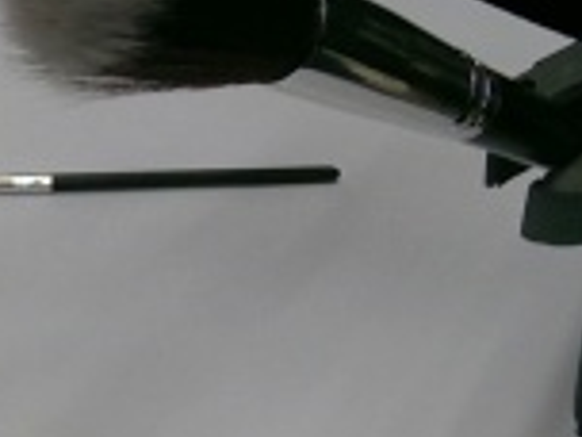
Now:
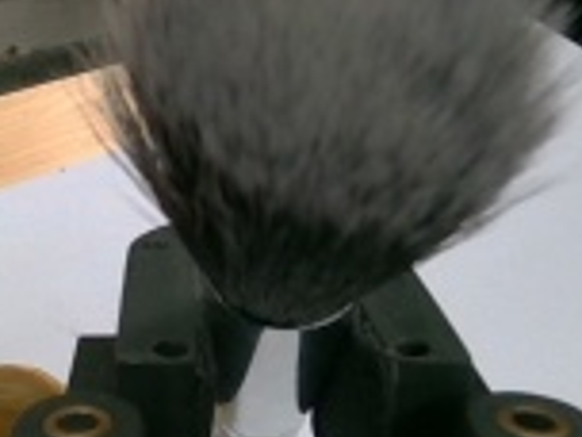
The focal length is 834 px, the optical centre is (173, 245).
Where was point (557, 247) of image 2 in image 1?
hidden
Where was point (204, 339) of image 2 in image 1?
on the gripper
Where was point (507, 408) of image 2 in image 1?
on the gripper
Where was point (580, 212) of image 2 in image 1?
out of view
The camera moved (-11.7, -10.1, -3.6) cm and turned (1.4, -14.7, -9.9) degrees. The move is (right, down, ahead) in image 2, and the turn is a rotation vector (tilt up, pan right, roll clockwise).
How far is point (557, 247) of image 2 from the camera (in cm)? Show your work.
In image 1: hidden, so can't triangulate
Depth by eye ≈ 43.2 cm
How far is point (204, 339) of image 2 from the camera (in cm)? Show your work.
In image 1: it moves with the camera, so can't triangulate
Depth by eye ≈ 8.4 cm
